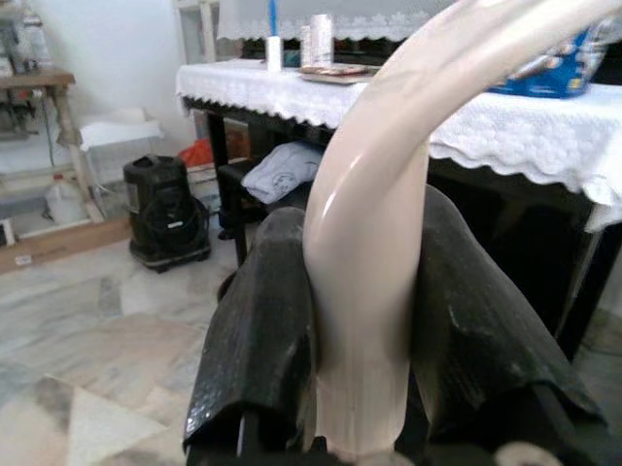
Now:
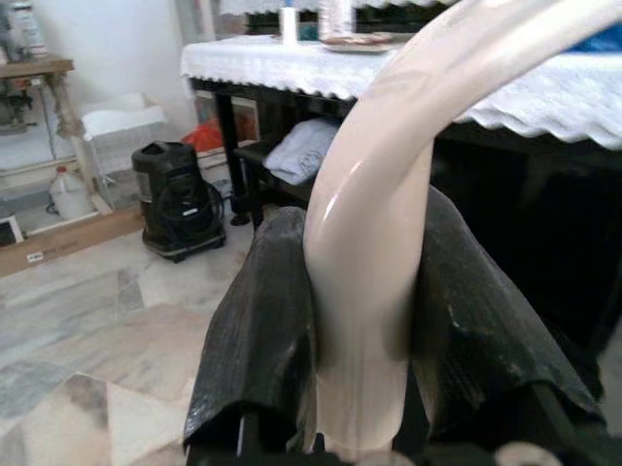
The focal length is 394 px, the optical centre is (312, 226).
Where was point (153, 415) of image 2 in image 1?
[114, 420]
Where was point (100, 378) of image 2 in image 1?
[69, 381]
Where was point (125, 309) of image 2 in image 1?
[104, 315]
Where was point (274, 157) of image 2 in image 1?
[251, 176]
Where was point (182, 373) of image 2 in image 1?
[148, 381]
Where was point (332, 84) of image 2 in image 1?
[306, 111]
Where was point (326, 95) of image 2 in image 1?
[300, 121]
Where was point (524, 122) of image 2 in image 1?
[469, 157]
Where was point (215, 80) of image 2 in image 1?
[204, 100]
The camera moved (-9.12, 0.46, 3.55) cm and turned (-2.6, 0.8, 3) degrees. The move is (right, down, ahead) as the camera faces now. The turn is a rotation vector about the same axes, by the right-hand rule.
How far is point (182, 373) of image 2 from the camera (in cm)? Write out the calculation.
In image 1: (148, 381)
Lens distortion: small
Corrected for the turn = (148, 381) rotated by (2.6, -0.8, -3) degrees = (152, 370)
Disparity in x = 152 - 182 = -30 px
Pixels from centre = 152 - 312 = -160 px
Depth = (focal length · move right - pixels from centre · move ahead) / disparity = (394 · (-9.12) - (-160) · 3.55) / (-30) = (-3593.28 - (-568)) / (-30) = -3025.28 / (-30) = 100.8 cm
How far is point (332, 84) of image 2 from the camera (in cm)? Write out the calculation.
In image 1: (306, 111)
Lens distortion: small
Corrected for the turn = (306, 111) rotated by (2.6, -0.8, -3) degrees = (294, 92)
Disparity in x = 294 - 332 = -38 px
Pixels from centre = 294 - 312 = -18 px
Depth = (focal length · move right - pixels from centre · move ahead) / disparity = (394 · (-9.12) - (-18) · 3.55) / (-38) = (-3593.28 - (-63.9)) / (-38) = -3529.38 / (-38) = 92.9 cm
